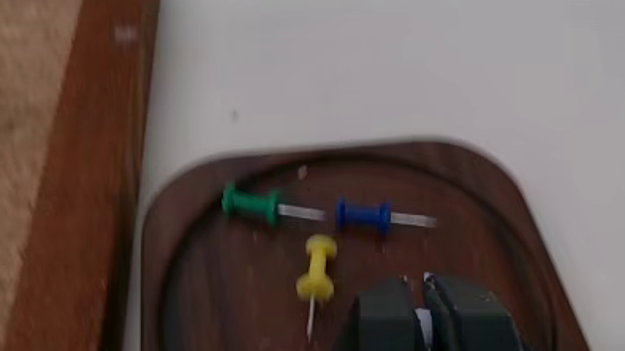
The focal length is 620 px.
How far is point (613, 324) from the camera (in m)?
0.145
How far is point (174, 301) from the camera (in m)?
0.128
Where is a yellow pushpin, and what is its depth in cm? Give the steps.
Location: (314, 283)
Opposite edges: (311, 339), (319, 235)
Span in pixels = sqrt((319 - 311)**2 + (339 - 235)**2) = 104 px
Actual span ~ 2.4 cm
Depth = focal length * actual span / span in pixels = 620 * 2.4 / 104 = 14.3 cm
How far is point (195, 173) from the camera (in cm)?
14.7
